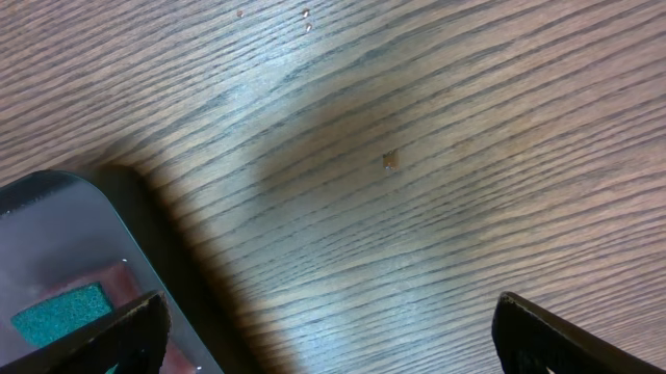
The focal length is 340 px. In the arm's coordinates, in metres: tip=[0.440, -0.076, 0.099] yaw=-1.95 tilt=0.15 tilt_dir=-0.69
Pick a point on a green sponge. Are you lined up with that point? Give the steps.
Green sponge: pixel (63, 313)
Going straight down, the gripper lands at: (322, 194)
Error right in the picture: about -0.139 m
Error up in the picture: about -0.056 m
Picture right, in the arm's axes = (cos(yaw), sin(yaw)) = (cos(-1.95), sin(-1.95)) = (-0.370, -0.929)
Picture up, in the arm's axes = (-sin(yaw), cos(yaw)) = (0.929, -0.370)
Move = error right * picture right + error up * picture up = -0.139 * (-0.370, -0.929) + (-0.056) * (0.929, -0.370) = (-0.001, 0.150) m
New position = tip + move = (0.440, -0.076) + (-0.001, 0.150) = (0.439, 0.074) m
Distance to move = sqrt((-0.001)^2 + 0.150^2) = 0.150 m
Lined up (within 0.02 m)? 0.150 >= 0.02, so no
